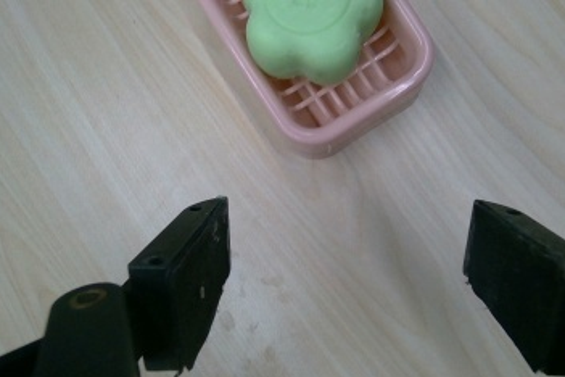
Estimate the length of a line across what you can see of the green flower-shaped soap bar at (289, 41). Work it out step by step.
Actual span: about 5.1 cm
Endpoints: (248, 41), (362, 41)
Apparent span = 362 - 248 = 114 px
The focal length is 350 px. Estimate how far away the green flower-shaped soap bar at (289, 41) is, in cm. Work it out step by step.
Distance from the camera = focal length * actual span / apparent span = 350 * 5.1 / 114 = 15.7 cm
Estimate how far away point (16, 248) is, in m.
0.21
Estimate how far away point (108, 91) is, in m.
0.21
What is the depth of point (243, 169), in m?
0.20
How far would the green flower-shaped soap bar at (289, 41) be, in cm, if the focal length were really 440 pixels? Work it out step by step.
Distance from the camera = focal length * actual span / apparent span = 440 * 5.1 / 114 = 19.7 cm
